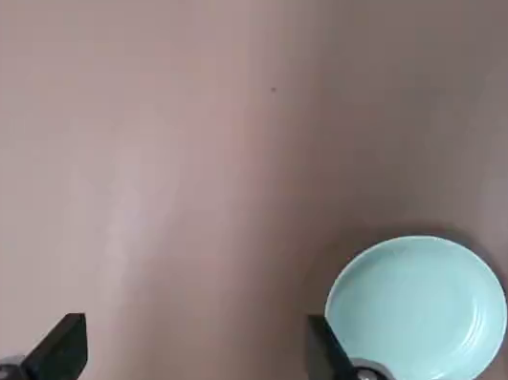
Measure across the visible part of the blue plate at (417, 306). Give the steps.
Actual size: about 19.1 cm
Opposite edges: (345, 267), (496, 352)
Size in pixels = sqrt((496 - 345)^2 + (352 - 267)^2) = 173 px
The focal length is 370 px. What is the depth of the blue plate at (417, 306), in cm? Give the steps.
Depth = focal length * actual size / size in pixels = 370 * 19.1 / 173 = 40.8 cm
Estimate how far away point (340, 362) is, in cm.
10.7
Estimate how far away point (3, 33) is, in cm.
44.4
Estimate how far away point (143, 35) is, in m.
0.426
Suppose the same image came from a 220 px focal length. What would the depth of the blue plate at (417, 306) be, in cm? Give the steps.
Depth = focal length * actual size / size in pixels = 220 * 19.1 / 173 = 24.3 cm
